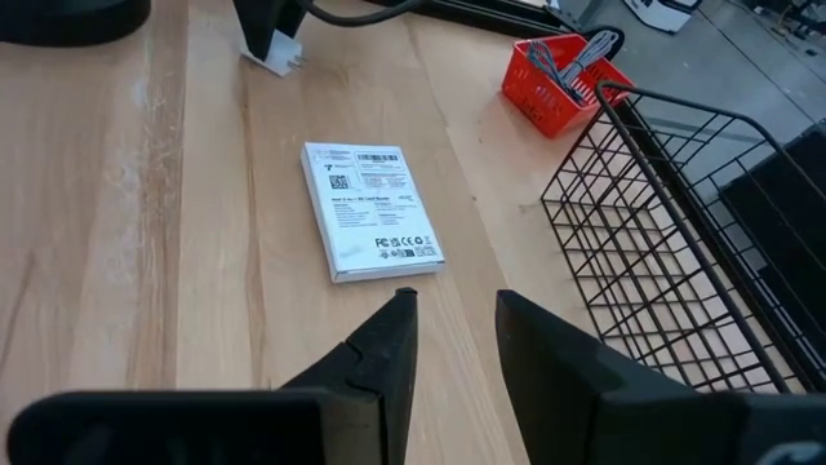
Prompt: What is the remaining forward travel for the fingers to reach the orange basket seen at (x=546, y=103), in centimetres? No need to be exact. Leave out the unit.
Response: 40

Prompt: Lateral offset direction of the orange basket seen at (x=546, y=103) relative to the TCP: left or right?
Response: right

